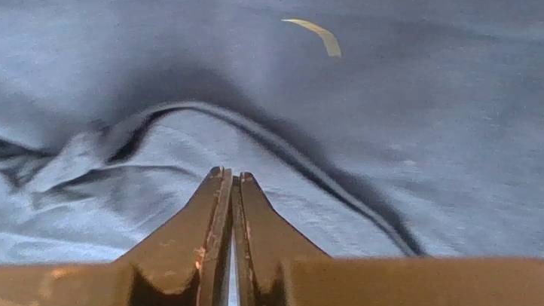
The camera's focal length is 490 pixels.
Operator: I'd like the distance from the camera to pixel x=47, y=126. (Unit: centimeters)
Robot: ~19.1 cm
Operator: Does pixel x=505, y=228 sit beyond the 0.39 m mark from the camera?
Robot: No
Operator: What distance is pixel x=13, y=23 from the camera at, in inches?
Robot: ~6.2 in
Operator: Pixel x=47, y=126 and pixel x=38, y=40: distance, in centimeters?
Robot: ~4.3 cm
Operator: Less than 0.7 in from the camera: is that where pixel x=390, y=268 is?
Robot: No
